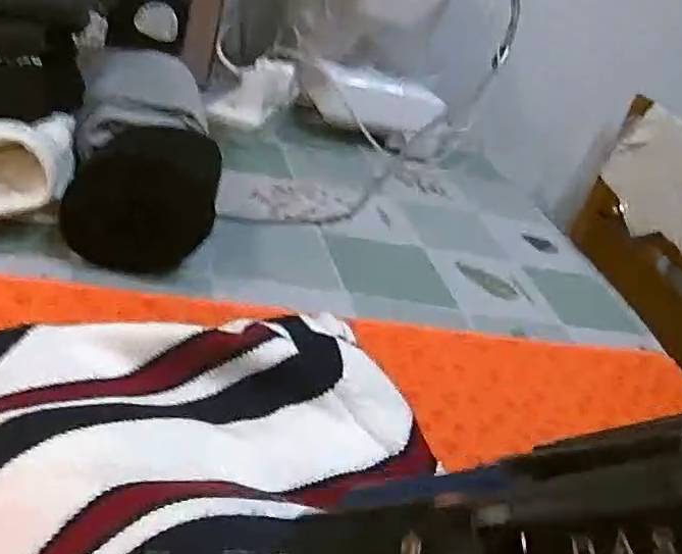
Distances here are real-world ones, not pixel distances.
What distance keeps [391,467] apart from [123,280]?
0.27 m

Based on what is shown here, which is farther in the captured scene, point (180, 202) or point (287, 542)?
point (180, 202)

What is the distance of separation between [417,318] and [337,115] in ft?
1.16

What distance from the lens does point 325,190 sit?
0.73 metres

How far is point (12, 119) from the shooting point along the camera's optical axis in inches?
21.20

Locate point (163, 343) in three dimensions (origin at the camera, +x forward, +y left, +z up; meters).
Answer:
(0.308, 0.073, -0.027)

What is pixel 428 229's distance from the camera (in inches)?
28.38

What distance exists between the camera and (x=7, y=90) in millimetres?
531

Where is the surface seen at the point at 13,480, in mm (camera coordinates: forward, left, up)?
(214, 100, -62)

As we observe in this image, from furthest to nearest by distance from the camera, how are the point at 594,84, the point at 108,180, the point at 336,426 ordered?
1. the point at 594,84
2. the point at 108,180
3. the point at 336,426

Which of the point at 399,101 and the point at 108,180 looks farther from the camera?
the point at 399,101

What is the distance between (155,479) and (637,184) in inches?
47.15

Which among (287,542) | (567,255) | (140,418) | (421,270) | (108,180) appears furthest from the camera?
(567,255)

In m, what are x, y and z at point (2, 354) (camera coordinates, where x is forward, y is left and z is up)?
(0.282, 0.134, -0.029)

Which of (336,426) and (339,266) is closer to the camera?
(336,426)

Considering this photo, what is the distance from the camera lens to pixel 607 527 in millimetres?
129

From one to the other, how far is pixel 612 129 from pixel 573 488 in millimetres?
1346

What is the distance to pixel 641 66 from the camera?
4.296 ft

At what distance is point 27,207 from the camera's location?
0.48 metres

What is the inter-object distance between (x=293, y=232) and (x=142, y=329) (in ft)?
1.06

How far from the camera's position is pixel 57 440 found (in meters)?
0.23

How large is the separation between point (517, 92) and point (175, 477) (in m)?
1.18

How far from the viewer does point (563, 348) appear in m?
0.58
